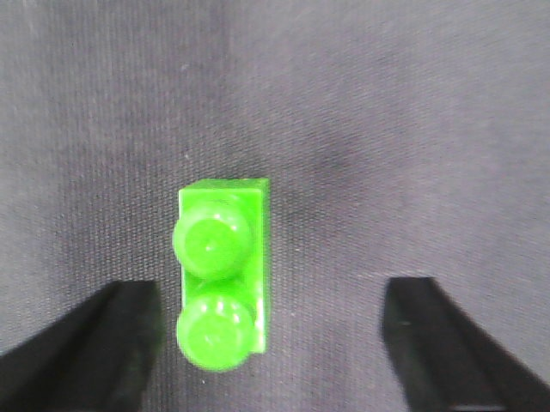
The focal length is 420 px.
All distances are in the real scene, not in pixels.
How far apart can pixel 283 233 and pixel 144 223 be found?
63 mm

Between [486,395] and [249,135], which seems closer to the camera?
[486,395]

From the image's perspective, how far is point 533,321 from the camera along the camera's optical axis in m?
0.189

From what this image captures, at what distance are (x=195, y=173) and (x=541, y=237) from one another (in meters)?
0.153

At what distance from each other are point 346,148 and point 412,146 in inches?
1.10

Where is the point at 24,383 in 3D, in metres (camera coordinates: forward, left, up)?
(0.064, 0.036, -0.029)

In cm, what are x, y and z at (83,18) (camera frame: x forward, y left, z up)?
(18.0, 7.5, 7.1)

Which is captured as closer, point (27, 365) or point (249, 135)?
point (27, 365)

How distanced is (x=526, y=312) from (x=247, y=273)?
0.128 metres

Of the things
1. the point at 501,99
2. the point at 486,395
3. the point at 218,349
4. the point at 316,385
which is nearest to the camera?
the point at 486,395

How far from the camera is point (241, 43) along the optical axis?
0.180m

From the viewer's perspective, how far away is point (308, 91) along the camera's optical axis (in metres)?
0.182

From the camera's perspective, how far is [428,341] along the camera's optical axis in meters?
0.078

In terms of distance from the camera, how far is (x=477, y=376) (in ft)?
0.224

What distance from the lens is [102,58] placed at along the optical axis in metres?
0.183

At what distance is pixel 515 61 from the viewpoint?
0.176 m

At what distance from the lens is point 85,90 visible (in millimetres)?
186

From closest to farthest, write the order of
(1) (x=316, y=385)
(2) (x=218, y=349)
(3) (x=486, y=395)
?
(3) (x=486, y=395) < (2) (x=218, y=349) < (1) (x=316, y=385)

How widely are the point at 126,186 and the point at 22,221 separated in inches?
2.06

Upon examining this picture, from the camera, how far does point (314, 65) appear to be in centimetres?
18.0

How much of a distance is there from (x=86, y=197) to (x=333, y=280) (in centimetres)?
11.8

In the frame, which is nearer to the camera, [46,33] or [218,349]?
[218,349]

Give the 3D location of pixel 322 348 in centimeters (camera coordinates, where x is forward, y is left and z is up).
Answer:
(19.6, -2.7, -7.4)
